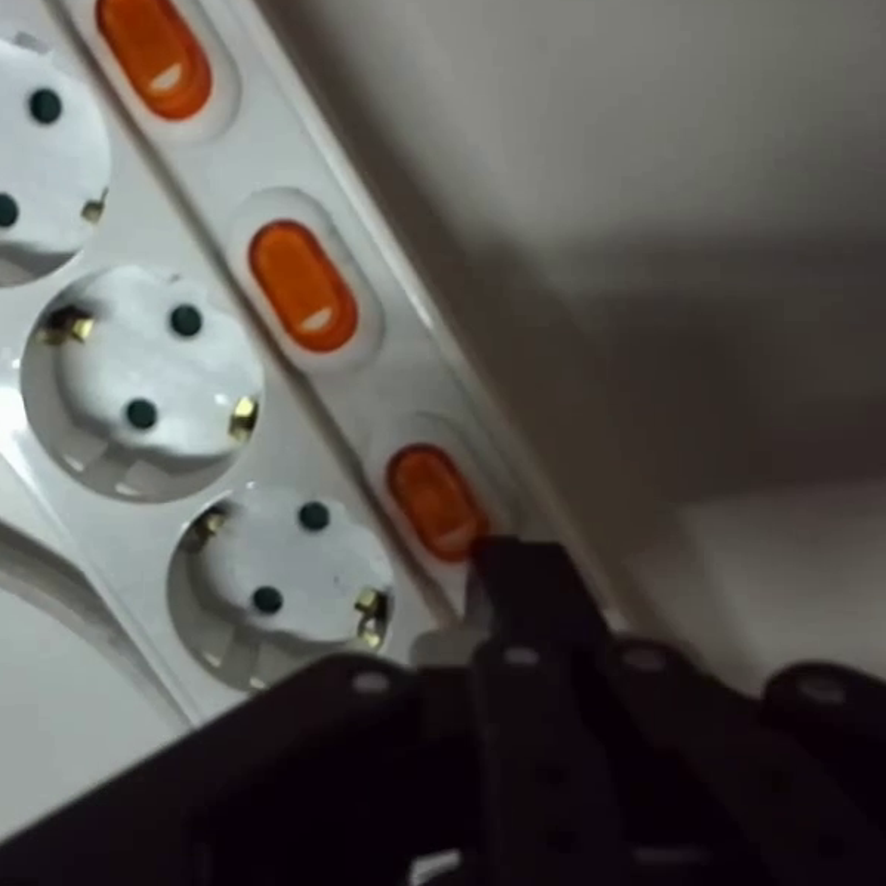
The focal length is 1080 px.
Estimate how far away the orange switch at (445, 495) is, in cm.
18.0
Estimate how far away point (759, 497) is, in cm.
21.3
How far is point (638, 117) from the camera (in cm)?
19.4
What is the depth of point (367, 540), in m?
0.194
